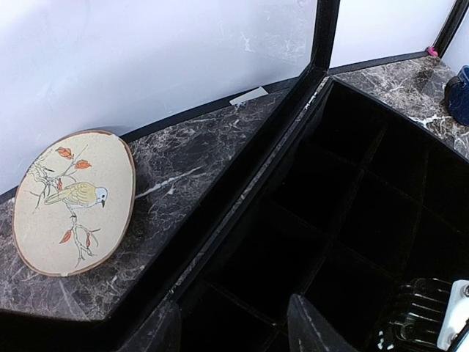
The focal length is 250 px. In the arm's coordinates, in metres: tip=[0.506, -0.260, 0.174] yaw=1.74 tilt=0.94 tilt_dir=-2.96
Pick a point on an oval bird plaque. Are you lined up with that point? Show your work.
Oval bird plaque: pixel (69, 202)
Going straight down, the gripper lands at: (236, 309)
Offset right in the picture ≈ -0.209 m
Offset up in the picture ≈ 0.113 m
Picture right, in the arm's axes = (cos(yaw), sin(yaw)) = (cos(1.74), sin(1.74)) = (-0.168, 0.986)
Picture up, in the arm's axes = (-sin(yaw), cos(yaw)) = (-0.986, -0.168)
Move = offset right · picture right + offset up · picture up = -0.209 · (-0.168, 0.986) + 0.113 · (-0.986, -0.168) = (-0.076, -0.225) m
New position = tip + move = (0.506, -0.260) + (-0.076, -0.225) = (0.430, -0.485) m
Distance to move = √((-0.076)² + (-0.225)²) = 0.237 m
Lined up (within 0.02 m)? 0.237 ≥ 0.02, so no
